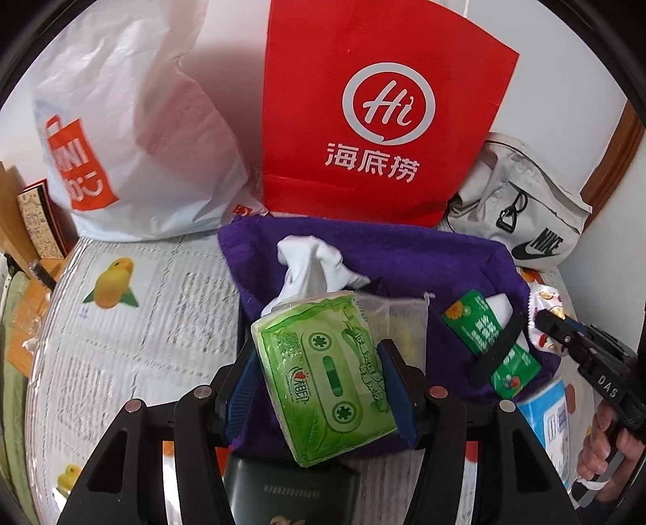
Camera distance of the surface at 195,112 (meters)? ~0.155 metres.
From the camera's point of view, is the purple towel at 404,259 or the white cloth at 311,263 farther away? The purple towel.
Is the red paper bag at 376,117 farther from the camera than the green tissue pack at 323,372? Yep.
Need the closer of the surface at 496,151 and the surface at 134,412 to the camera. The surface at 134,412.
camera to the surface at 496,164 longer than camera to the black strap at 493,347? Yep.
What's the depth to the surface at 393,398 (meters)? ~0.086 metres.
